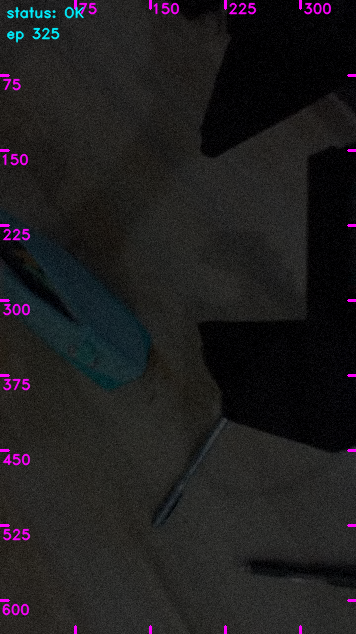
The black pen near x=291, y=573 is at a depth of thirty-five centimetres.
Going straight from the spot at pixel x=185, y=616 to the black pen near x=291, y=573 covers eleven centimetres.
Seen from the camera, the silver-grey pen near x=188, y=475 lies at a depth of thirty-seven centimetres.
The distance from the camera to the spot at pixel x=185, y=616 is thirty-six centimetres.
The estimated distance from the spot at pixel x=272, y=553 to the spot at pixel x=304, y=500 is six centimetres.
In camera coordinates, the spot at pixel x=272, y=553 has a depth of thirty-six centimetres.
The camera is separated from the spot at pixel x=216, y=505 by thirty-seven centimetres.
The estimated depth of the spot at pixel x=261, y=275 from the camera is forty-one centimetres.
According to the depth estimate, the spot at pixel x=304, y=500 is thirty-six centimetres from the camera.
